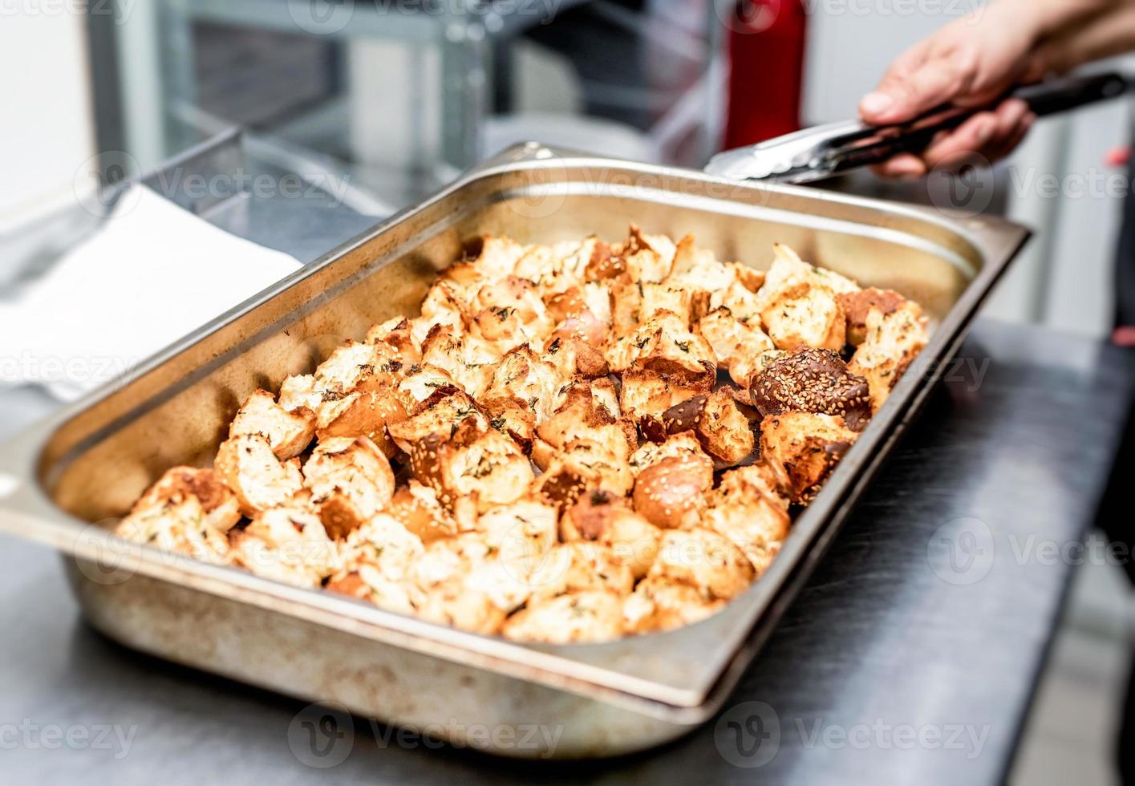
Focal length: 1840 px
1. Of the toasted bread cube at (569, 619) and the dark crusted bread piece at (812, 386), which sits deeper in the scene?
the dark crusted bread piece
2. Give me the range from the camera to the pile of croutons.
86.9 cm
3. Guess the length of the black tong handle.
19.2 cm
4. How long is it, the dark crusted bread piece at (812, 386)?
5.8 cm
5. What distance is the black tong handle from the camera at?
114.7 cm
